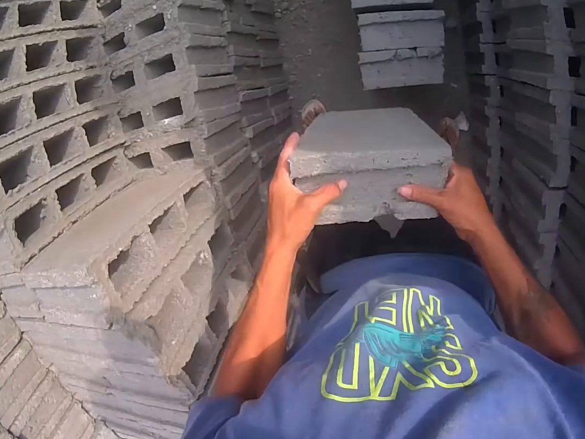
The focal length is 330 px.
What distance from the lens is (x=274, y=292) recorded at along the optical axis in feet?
1.310

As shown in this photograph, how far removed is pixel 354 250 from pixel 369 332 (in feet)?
1.096

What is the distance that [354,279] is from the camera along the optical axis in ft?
1.771

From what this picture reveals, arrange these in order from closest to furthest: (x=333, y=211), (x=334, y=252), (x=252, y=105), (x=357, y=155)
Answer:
(x=357, y=155)
(x=333, y=211)
(x=334, y=252)
(x=252, y=105)

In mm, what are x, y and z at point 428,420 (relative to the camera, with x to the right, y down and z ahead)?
(78, 122, 160)

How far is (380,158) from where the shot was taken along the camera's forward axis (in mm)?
380

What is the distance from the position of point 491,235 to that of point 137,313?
1.615 feet

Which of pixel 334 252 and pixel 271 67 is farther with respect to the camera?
pixel 271 67

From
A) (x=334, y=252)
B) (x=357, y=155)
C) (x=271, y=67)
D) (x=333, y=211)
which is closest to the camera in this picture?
(x=357, y=155)

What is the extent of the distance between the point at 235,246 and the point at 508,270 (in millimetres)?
548

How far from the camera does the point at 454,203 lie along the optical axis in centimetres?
36.6

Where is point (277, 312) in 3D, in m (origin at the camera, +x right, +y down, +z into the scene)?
(-0.020, 0.116, 0.404)

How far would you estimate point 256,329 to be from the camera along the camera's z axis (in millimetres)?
387

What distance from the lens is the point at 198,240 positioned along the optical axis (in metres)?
0.595

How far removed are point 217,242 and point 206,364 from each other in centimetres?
24.2

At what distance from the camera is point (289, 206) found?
397 millimetres

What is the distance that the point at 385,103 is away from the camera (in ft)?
3.645

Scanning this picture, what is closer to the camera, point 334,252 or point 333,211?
point 333,211

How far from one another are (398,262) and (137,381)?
19.15 inches

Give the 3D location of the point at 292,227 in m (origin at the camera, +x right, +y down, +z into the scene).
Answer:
(0.000, 0.010, 0.391)

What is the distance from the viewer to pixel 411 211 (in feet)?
1.325

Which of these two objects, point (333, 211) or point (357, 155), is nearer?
point (357, 155)

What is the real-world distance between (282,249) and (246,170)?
18.70 inches
